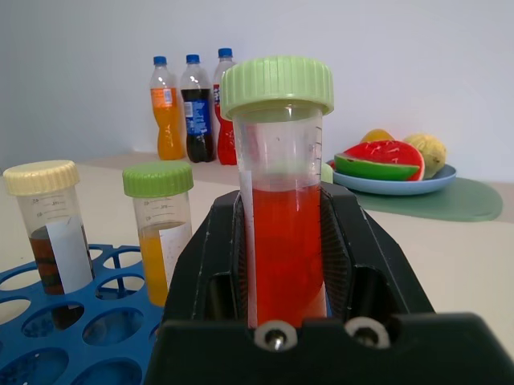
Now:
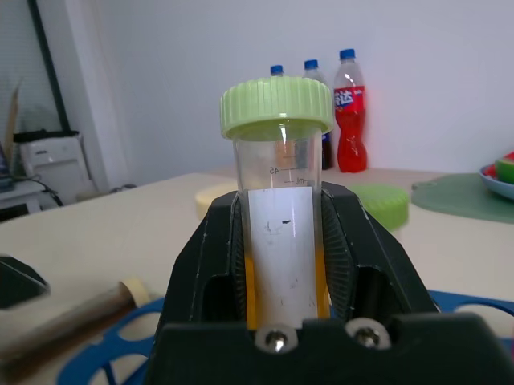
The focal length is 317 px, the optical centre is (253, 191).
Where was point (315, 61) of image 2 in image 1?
[196, 56]
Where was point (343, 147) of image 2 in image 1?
[222, 140]
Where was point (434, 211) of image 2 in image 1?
hidden
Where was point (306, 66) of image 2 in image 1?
[188, 60]
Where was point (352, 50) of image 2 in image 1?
[229, 50]
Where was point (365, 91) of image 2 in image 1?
hidden
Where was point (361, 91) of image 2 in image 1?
hidden
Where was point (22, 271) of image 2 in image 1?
out of view
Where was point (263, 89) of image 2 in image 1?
moved
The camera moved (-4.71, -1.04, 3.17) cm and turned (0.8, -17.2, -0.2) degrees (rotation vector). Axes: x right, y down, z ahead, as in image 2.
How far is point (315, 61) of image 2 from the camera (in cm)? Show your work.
In image 1: (196, 56)
Lens distortion: small
Without the rotation = (196, 56) rotated by (-0.8, 17.2, 0.2) degrees = (292, 62)
Parallax in x = 292 - 315 = -23 px
Pixels from centre = 292 - 253 = 39 px
Depth = (focal length × move right - pixels from centre × move ahead) / parallax = (317 × (-4.71) - 39 × 3.17) / (-23) = (-1493.07 - 123.63) / (-23) = -1616.7 / (-23) = 70.3 cm
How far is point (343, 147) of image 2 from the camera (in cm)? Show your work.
In image 1: (222, 140)
Lens distortion: small
Without the rotation = (222, 140) rotated by (-0.8, 17.2, 0.2) degrees = (318, 144)
Parallax in x = 318 - 343 = -25 px
Pixels from centre = 318 - 253 = 65 px
Depth = (focal length × move right - pixels from centre × move ahead) / parallax = (317 × (-4.71) - 65 × 3.17) / (-25) = (-1493.07 - 206.05) / (-25) = -1699.12 / (-25) = 68.0 cm
